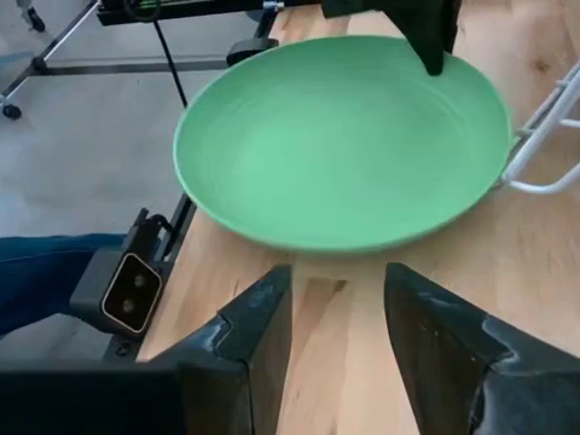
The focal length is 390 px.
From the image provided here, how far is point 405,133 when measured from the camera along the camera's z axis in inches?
12.94

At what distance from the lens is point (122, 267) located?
265 millimetres

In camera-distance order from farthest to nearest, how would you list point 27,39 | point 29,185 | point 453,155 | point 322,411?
point 27,39 > point 29,185 > point 453,155 > point 322,411

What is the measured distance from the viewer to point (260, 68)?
35.4 centimetres

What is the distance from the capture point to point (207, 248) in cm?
32.7

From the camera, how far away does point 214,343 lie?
0.206 ft

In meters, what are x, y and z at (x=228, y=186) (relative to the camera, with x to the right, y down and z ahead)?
(-0.048, -0.025, 0.312)

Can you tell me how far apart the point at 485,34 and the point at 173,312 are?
40.4cm

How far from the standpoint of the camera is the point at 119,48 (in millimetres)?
1992

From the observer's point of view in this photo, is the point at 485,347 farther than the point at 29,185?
No

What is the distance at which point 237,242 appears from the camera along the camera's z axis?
32.3cm

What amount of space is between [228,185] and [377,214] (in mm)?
118

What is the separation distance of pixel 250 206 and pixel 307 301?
0.085 m

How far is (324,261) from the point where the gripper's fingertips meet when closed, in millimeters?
185

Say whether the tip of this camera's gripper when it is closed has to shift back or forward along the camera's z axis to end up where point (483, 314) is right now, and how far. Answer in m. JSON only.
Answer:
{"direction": "back", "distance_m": 0.037}

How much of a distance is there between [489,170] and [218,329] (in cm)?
24.1

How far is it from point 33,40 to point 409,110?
248.4 cm

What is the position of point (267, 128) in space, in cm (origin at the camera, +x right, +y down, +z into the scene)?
(-2.0, -8.0, 35.3)

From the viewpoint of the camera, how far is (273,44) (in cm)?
47.2

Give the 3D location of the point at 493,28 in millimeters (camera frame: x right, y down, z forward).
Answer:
(213, -198, 399)

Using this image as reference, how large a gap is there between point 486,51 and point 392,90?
0.391ft

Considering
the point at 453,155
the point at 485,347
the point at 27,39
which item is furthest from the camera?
the point at 27,39

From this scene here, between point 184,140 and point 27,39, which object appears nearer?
point 184,140

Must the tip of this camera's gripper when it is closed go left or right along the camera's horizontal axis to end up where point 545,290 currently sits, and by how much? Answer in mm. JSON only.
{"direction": "right", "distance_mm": 148}

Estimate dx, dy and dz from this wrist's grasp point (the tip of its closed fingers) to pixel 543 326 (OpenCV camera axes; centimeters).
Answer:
(13.9, 4.8, 12.1)

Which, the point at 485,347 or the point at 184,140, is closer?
the point at 485,347

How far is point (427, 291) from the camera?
0.082 metres
